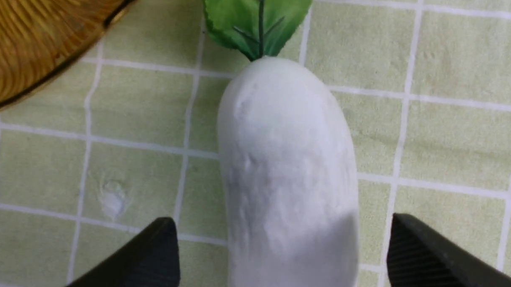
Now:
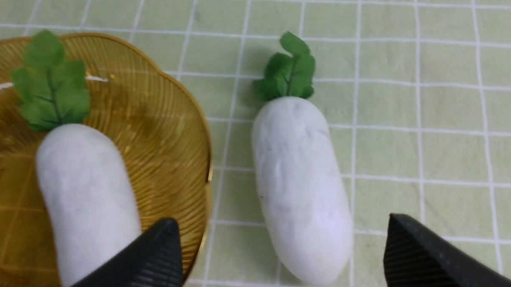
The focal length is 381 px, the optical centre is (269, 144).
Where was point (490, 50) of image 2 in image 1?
out of view
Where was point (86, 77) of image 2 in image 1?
out of view
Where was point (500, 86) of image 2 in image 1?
out of view
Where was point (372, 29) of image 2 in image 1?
out of view
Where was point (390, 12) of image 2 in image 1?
out of view
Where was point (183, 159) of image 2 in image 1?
out of view
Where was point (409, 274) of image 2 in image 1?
on the gripper
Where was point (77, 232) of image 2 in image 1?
out of view
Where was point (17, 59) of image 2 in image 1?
out of view
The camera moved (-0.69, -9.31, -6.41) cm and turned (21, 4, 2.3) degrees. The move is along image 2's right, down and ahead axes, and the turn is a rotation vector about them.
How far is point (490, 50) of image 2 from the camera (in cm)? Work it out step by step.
Same point in image 1: out of view, so can't triangulate
Depth ≈ 30.3 cm
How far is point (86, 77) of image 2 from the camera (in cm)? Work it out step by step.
Same point in image 1: out of view, so can't triangulate
Depth ≈ 27.8 cm
